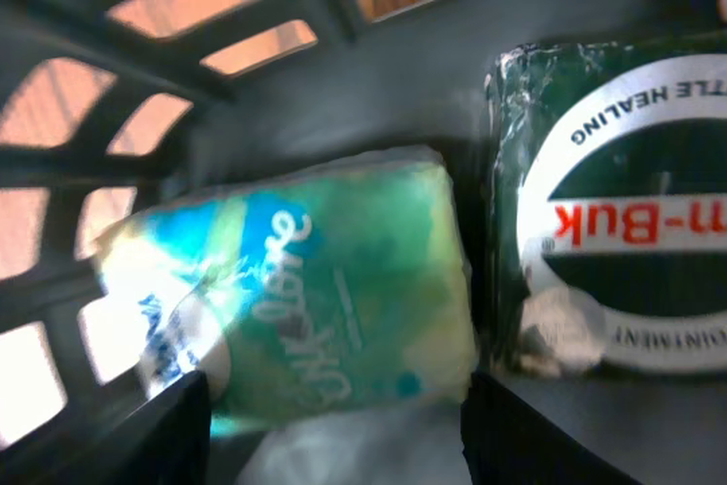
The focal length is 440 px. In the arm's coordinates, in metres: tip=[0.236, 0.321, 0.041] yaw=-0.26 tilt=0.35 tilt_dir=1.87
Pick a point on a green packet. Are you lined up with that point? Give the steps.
Green packet: pixel (291, 278)
Spot straight below the gripper: (327, 397)
Offset right in the picture ≈ -0.007 m
Offset up in the picture ≈ 0.027 m
Picture right, in the arm's axes = (cos(yaw), sin(yaw)) = (cos(-0.26), sin(-0.26)) = (0.966, -0.257)
Picture up, in the arm's axes = (-sin(yaw), cos(yaw)) = (0.257, 0.966)
Move = offset right * picture right + offset up * picture up = -0.007 * (0.966, -0.257) + 0.027 * (0.257, 0.966) = (0.000, 0.028) m
Target = tip + move = (0.236, 0.321) + (0.000, 0.028) = (0.236, 0.349) m
Distance to move = sqrt(0.000^2 + 0.028^2) = 0.028 m
Lined up (within 0.02 m)? 0.028 >= 0.02, so no
